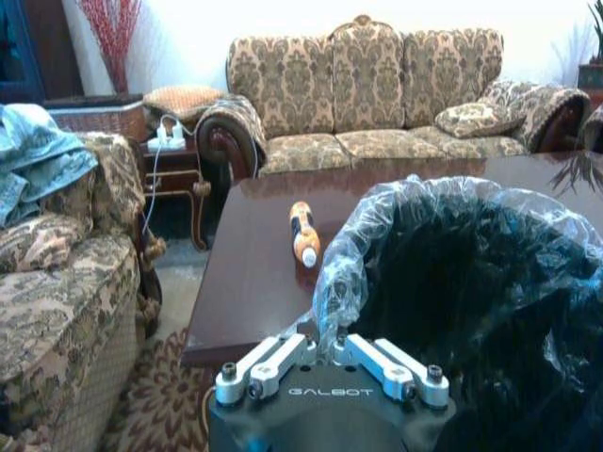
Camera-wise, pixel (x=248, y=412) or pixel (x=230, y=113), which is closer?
That's pixel (x=248, y=412).

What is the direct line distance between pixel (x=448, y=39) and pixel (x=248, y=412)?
About 8.6 ft.

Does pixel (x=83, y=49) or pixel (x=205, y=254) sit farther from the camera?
Pixel (x=83, y=49) is deeper.

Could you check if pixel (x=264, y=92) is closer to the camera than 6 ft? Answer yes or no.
no

